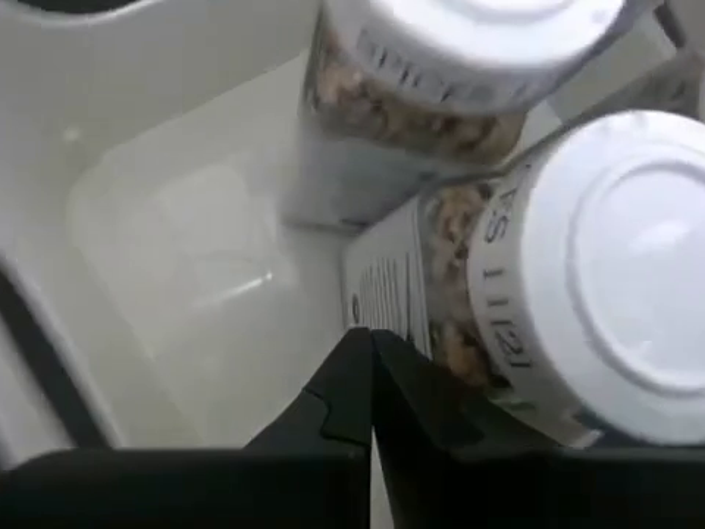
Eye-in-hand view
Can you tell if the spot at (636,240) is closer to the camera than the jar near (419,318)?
yes
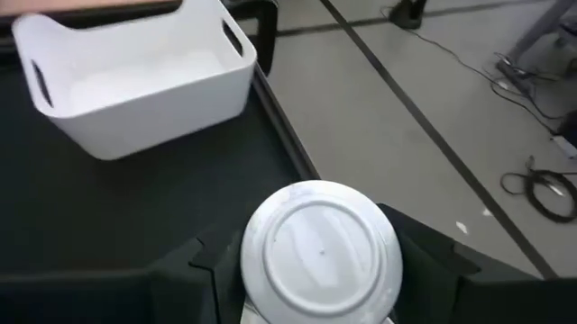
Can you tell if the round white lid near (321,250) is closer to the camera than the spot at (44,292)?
no
